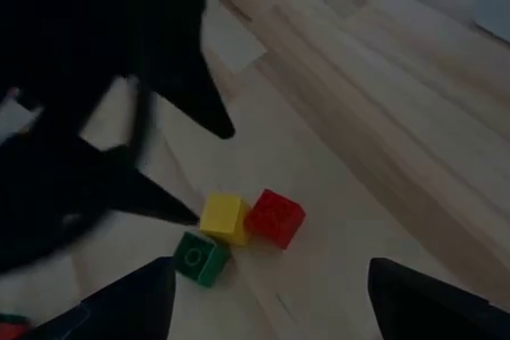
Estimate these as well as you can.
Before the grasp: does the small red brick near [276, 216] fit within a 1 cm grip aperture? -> no
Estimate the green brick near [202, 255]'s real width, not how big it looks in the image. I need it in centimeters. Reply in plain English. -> Around 3.8 cm across.
